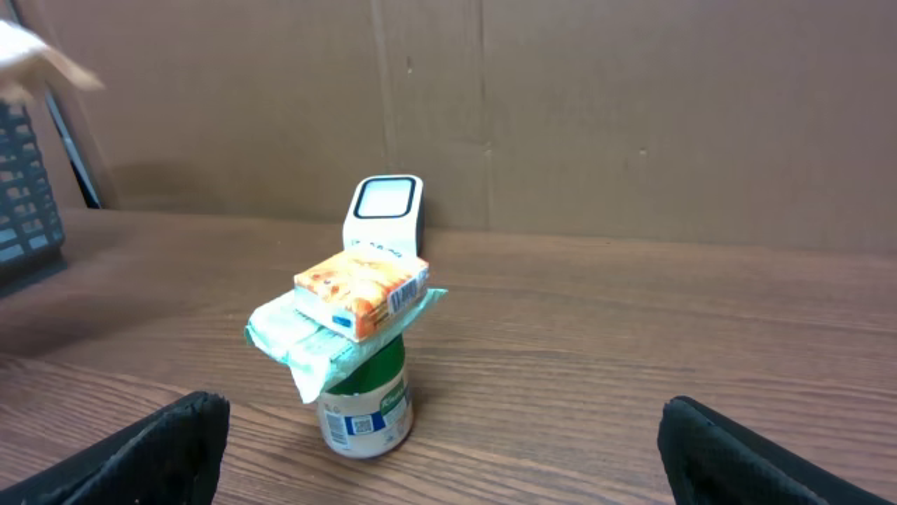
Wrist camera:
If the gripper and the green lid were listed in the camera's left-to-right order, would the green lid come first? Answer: Yes.
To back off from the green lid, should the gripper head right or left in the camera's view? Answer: Right.
